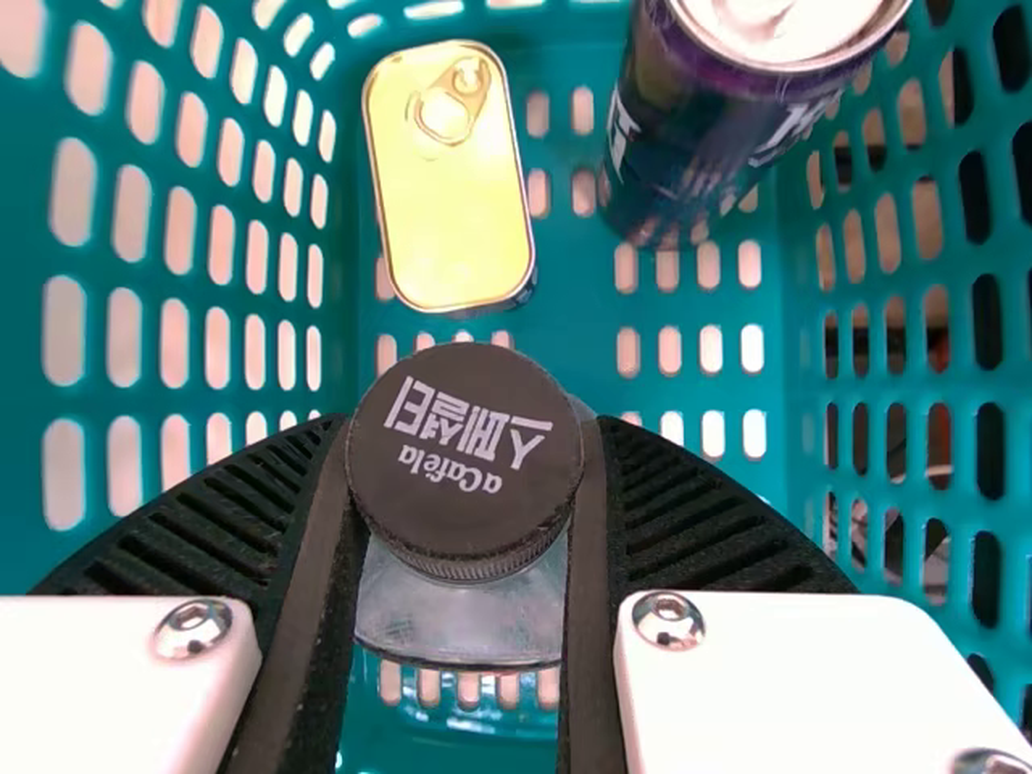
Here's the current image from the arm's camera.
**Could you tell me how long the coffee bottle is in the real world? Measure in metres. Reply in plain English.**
About 0.058 metres, I think.

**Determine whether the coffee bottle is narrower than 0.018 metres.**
no

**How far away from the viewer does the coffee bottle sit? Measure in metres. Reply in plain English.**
Close to 0.104 metres.

